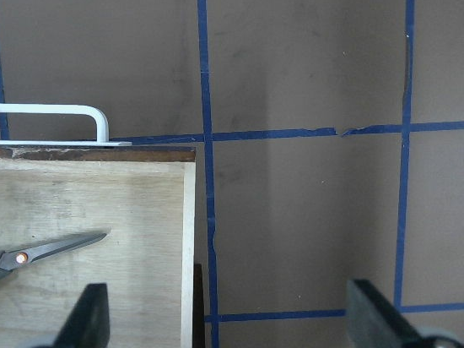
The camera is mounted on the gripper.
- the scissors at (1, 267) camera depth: 35.1 centimetres
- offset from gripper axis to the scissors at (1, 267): 18.8 centimetres to the left / 6.9 centimetres down
